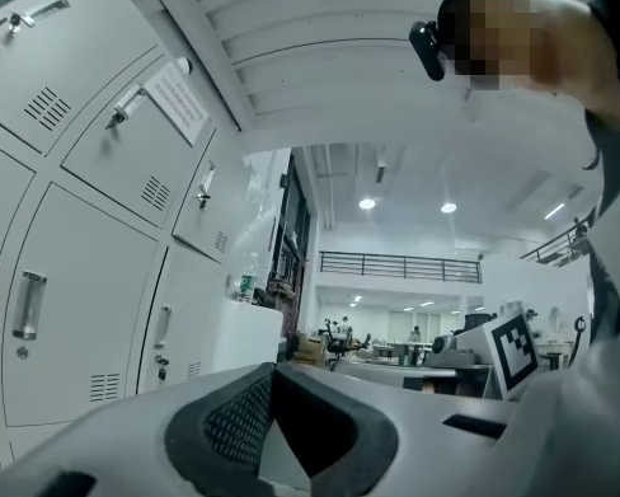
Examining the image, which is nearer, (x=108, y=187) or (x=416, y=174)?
(x=108, y=187)

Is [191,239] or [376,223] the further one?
[376,223]

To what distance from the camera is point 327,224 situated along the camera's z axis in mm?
6455

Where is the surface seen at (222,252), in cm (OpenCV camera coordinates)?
(-30.9, 1.0, 64.0)

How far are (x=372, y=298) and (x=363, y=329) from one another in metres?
0.992

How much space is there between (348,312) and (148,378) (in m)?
5.828

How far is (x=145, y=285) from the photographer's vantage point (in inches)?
12.91

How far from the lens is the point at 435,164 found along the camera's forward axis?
4.229m

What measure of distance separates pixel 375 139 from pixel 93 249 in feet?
5.740

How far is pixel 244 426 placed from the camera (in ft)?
0.199

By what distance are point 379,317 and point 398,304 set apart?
0.722m

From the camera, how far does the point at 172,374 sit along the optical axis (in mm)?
370

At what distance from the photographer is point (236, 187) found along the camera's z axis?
2.359 ft

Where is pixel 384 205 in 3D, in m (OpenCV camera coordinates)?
(2.281, -1.329, 5.865)

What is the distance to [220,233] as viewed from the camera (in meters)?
0.621

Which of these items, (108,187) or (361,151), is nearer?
(108,187)

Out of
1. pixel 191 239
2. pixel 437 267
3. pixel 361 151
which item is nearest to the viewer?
pixel 191 239

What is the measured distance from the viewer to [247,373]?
0.083m

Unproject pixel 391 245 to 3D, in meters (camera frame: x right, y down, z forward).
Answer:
(2.625, -0.109, 6.124)

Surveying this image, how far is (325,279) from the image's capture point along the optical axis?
5781 millimetres

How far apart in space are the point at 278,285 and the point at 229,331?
5.950 ft

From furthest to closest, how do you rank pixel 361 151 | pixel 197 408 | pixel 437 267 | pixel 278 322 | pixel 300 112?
pixel 437 267 > pixel 361 151 > pixel 300 112 > pixel 278 322 > pixel 197 408

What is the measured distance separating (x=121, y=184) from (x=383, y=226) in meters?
6.741
